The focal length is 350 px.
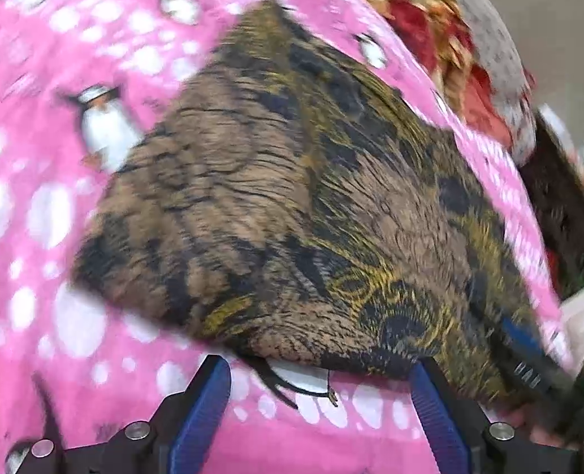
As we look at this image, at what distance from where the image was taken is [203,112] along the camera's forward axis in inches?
5.50

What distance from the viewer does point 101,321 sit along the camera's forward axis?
92 mm

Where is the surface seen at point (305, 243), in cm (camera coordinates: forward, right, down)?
(14.1, 0.5, 0.3)

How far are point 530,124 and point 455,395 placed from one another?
1.418 m

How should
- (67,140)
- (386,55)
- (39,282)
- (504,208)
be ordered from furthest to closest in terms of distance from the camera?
(504,208) > (386,55) > (67,140) > (39,282)

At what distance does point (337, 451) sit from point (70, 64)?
0.666ft

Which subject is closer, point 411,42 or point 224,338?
point 224,338

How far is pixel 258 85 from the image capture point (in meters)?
0.171

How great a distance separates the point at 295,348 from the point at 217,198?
0.199 ft

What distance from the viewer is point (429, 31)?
738mm

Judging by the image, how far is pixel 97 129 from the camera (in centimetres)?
12.1

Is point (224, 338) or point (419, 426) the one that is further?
point (419, 426)

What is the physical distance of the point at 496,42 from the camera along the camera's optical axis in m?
0.870

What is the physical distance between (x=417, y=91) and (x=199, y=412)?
0.398 m

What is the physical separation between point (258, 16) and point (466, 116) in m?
0.908

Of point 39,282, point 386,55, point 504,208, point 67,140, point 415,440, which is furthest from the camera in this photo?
point 504,208

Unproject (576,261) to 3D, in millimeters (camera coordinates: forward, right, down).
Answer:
(950, 1025, 63)

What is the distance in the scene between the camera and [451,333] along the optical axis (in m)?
0.172

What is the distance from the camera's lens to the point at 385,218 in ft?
0.693

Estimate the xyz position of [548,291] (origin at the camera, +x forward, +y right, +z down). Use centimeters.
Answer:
(48.4, 44.7, 8.6)

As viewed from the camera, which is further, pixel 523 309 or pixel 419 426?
pixel 523 309

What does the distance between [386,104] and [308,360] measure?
0.257 metres

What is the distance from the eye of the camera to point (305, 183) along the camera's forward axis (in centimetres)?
15.6
